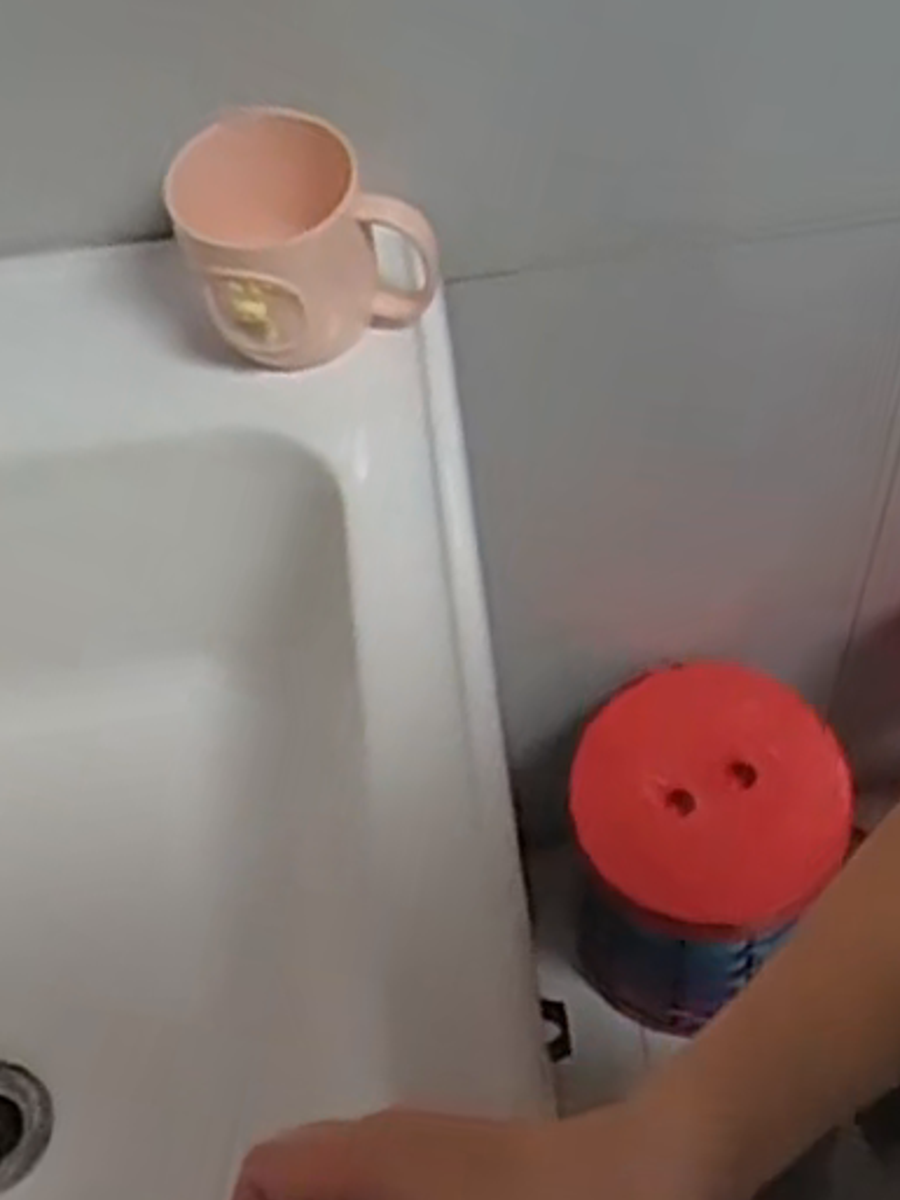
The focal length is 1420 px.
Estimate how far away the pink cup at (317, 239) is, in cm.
64.9
